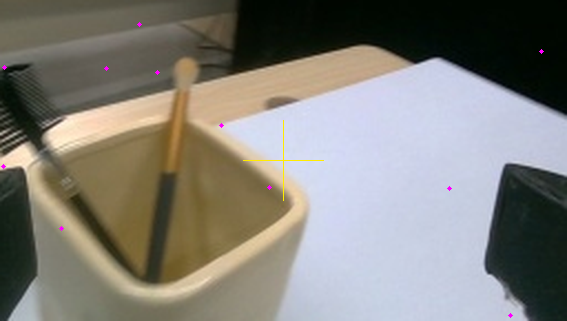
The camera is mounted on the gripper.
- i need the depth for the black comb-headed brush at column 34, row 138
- about 6.0 in
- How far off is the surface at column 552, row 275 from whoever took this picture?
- about 3.3 in
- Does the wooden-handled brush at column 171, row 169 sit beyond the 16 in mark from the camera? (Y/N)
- N
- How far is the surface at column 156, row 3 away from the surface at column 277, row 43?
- about 17.9 in
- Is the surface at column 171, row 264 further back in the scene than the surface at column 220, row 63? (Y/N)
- N
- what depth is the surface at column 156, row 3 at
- about 62.5 in
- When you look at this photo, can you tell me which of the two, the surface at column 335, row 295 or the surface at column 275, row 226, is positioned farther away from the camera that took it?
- the surface at column 335, row 295
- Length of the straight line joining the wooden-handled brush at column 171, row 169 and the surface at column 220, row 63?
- about 76.3 in
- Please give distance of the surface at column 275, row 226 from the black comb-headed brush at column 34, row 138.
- about 3.4 in
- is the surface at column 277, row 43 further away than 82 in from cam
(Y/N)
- N
